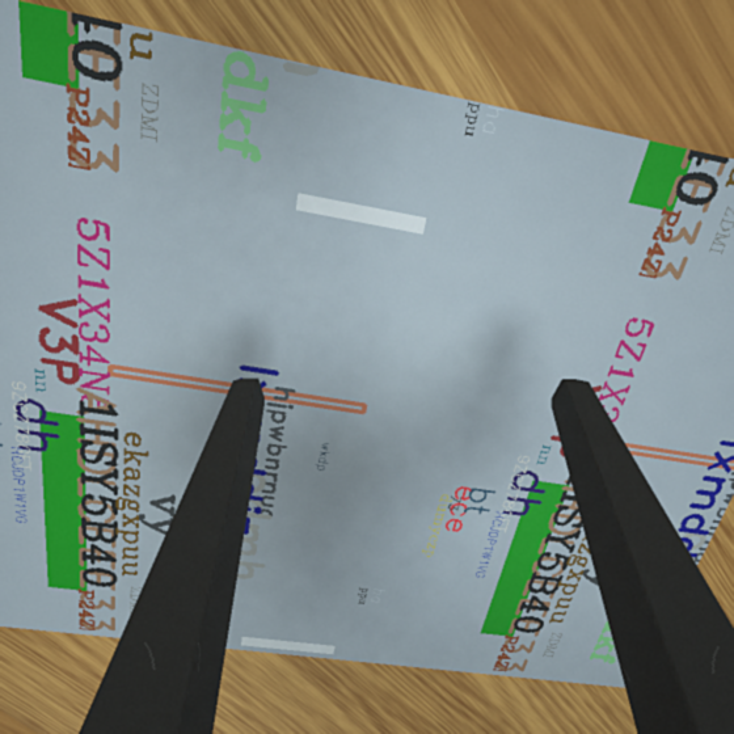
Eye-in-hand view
From this vantage point, how far off is the surface at 468,39? Report lengths in cm. Answer in JSON. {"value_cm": 12.0}
From this vantage point, how far off is the surface at 258,641? Report lengths in cm. Answer in JSON. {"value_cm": 18.6}
From this vantage point, how far off is the surface at 640,431? Report lengths in cm. Answer in JSON. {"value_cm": 16.1}
From this vantage point, how far off is the surface at 20,416? Report lengths in cm. Answer in JSON. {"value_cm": 15.0}
From this vantage point, how far off is the surface at 420,75? Report lengths in cm. Answer in JSON. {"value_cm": 12.3}
From this vantage point, how far off is the surface at 430,64? Report lengths in cm. Answer in JSON. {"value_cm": 12.2}
how far is it the surface at 258,641 to the surface at 640,431
Report lengths in cm. Answer in JSON. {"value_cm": 16.8}
